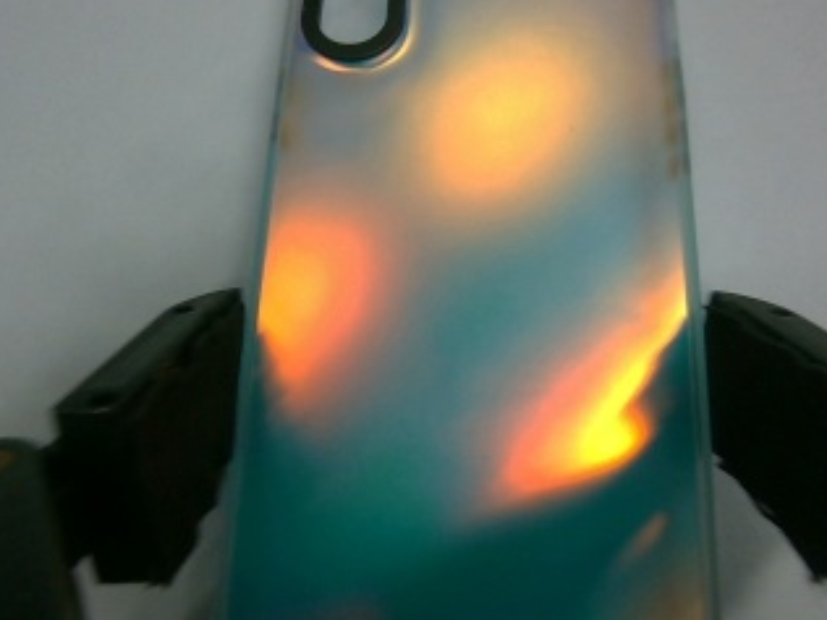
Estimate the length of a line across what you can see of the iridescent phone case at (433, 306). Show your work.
True size ≈ 6.7 cm
Edges: (260, 306), (697, 306)
Size in pixels = 697 − 260 = 437 px
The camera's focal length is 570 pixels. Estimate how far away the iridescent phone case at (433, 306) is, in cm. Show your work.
Depth = focal length × true size ÷ size in pixels = 570 × 6.7 ÷ 437 = 8.7 cm
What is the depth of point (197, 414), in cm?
7.3
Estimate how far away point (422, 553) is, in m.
0.08
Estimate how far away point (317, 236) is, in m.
0.09
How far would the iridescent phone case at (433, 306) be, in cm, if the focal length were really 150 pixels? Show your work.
Depth = focal length × true size ÷ size in pixels = 150 × 6.7 ÷ 437 = 2.3 cm
